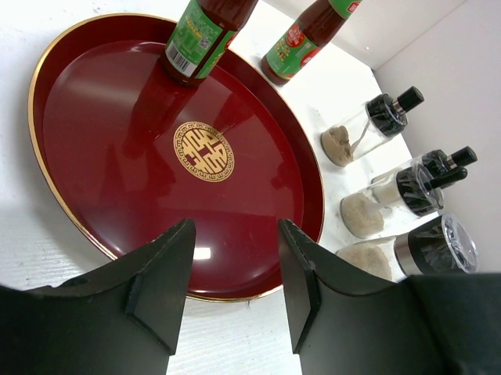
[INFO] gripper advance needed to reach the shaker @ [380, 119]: 246 millimeters
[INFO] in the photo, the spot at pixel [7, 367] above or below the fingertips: Below
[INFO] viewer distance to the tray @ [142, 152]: 266 millimeters
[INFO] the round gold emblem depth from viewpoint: 310 millimeters
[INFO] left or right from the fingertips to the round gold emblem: Left
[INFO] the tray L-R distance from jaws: 85 millimeters left
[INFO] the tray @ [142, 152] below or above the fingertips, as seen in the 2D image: Above
